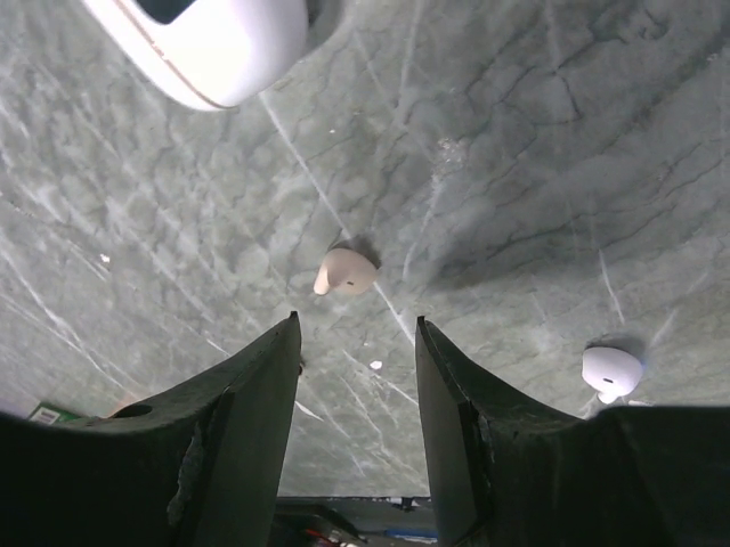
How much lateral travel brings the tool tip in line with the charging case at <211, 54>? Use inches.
Left by 1.1 in.
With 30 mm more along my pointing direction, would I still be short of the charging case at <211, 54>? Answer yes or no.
No.
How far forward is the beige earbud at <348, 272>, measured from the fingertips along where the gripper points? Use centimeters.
1.9 cm.
